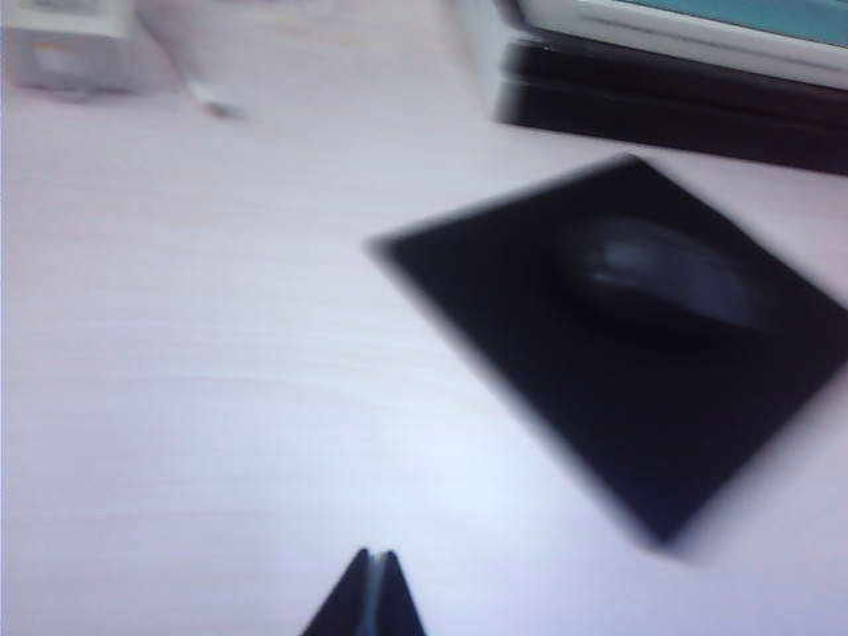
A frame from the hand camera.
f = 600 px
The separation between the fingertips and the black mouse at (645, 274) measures 20.5 centimeters.
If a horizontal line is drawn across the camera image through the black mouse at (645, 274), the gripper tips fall below it.
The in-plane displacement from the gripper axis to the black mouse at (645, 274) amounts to 10.0 centimeters right and 3.1 centimeters down.
